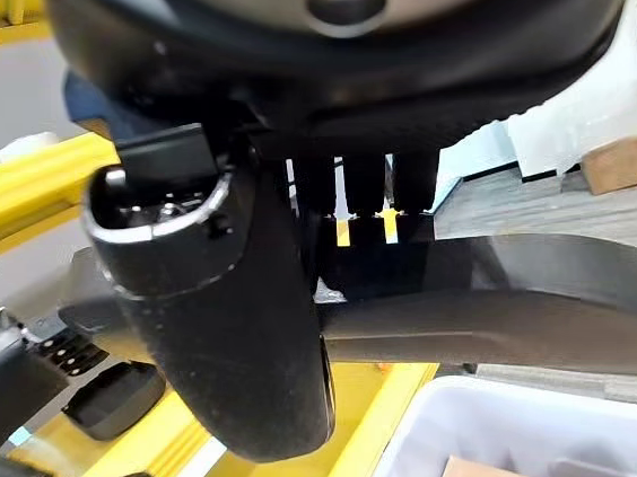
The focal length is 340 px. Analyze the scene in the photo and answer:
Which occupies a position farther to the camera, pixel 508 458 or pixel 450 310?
pixel 508 458

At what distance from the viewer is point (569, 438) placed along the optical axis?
13.75 inches

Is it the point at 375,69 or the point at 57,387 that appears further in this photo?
the point at 57,387

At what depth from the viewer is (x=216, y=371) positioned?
0.226ft

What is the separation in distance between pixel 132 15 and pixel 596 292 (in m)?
0.101

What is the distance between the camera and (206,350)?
0.215 feet

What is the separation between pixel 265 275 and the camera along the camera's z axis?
0.207 ft

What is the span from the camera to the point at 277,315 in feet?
0.218

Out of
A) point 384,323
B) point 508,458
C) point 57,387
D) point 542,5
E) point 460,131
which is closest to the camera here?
point 542,5

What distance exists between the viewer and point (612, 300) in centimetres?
7.5

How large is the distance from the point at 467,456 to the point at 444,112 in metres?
0.515

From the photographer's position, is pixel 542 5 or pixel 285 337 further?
pixel 285 337

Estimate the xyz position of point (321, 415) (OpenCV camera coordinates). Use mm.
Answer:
(1, 45, 87)

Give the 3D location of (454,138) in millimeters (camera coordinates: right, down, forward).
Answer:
(28, -21, 69)

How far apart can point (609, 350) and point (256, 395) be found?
3.42 inches

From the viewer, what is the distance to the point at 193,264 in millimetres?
56

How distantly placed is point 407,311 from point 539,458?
43.6 cm

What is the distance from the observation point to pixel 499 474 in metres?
0.395

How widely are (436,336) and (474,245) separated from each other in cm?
2.6

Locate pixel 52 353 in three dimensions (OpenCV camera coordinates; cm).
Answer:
(-16.8, 7.3, 22.0)

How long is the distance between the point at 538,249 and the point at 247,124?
0.240 ft

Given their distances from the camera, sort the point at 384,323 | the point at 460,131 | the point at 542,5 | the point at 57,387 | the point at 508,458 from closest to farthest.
the point at 542,5 < the point at 460,131 < the point at 384,323 < the point at 57,387 < the point at 508,458

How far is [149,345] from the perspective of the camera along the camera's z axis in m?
0.066
